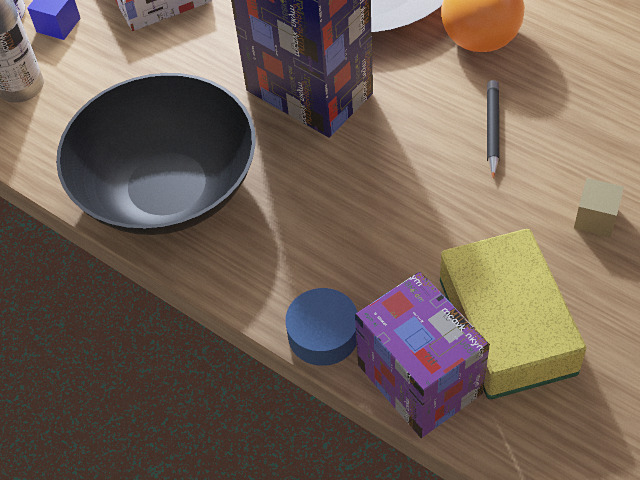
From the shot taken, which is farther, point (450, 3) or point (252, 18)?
point (450, 3)

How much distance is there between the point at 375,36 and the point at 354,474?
745 mm

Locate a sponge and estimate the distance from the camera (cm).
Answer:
[513, 311], 78.2 cm

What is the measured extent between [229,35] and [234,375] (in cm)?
73.8

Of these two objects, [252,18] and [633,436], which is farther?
[252,18]

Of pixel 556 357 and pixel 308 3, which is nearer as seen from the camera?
pixel 556 357

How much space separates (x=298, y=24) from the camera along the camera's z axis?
84.5cm

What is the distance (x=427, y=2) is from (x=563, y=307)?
358 millimetres

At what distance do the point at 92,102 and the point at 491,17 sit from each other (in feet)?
1.147

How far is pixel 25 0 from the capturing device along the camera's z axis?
3.478 feet

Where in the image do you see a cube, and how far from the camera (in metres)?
[598, 207], 0.843 metres

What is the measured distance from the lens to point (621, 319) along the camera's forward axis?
2.688 ft

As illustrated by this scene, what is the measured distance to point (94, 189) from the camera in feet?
2.943

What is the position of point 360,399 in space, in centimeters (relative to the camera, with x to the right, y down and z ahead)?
(3.0, 11.8, 79.4)

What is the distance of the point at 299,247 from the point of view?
874 mm

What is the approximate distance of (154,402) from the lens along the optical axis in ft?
5.308

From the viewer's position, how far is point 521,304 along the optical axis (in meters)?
0.785

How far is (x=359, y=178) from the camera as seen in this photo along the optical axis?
911 mm

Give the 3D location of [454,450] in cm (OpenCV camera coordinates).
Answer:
(9.6, 15.0, 76.7)
